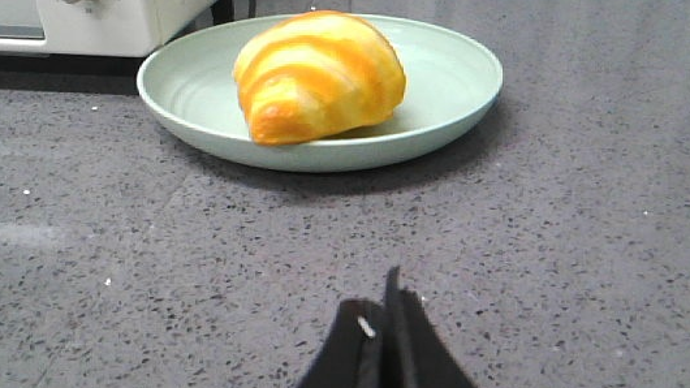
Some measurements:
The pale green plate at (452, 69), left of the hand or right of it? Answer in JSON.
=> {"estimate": "right"}
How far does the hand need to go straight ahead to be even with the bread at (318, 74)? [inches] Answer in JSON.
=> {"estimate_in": 6.7}
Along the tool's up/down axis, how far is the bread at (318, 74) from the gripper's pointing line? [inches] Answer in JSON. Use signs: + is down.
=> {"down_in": -0.5}
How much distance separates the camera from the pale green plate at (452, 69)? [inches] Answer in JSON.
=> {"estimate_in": 15.3}
